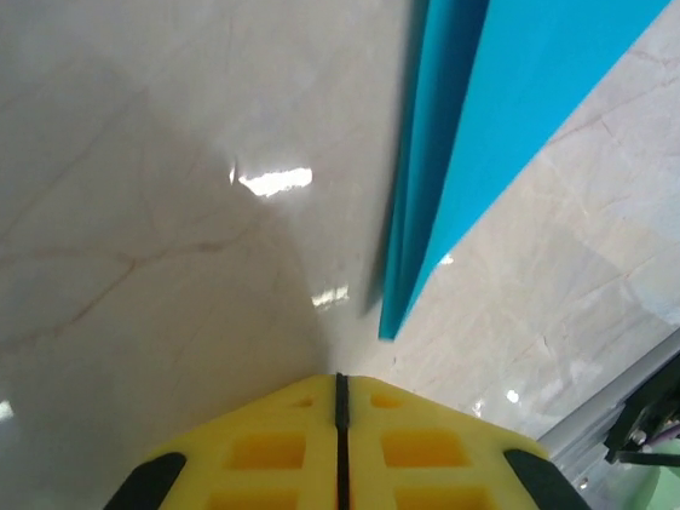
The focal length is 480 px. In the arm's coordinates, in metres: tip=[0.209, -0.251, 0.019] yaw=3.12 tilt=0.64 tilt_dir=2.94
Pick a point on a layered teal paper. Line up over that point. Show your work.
Layered teal paper: pixel (536, 10)
Going straight down, the gripper lands at: (327, 384)
Offset right in the picture ≈ 0.040 m
Offset up in the picture ≈ 0.067 m
Picture right, in the arm's axes = (cos(yaw), sin(yaw)) = (cos(3.12), sin(3.12)) = (-1.000, 0.022)
Picture up, in the arm's axes = (-sin(yaw), cos(yaw)) = (-0.022, -1.000)
Move = offset right × picture right + offset up × picture up = 0.040 × (-1.000, 0.022) + 0.067 × (-0.022, -1.000) = (-0.041, -0.066) m
Goal = tip + move = (0.209, -0.251) + (-0.041, -0.066) = (0.168, -0.317) m
Length of the move = √((-0.041)² + (-0.066)²) = 0.078 m
Already lined up (within 0.02 m)? 0.078 ≥ 0.02, so no
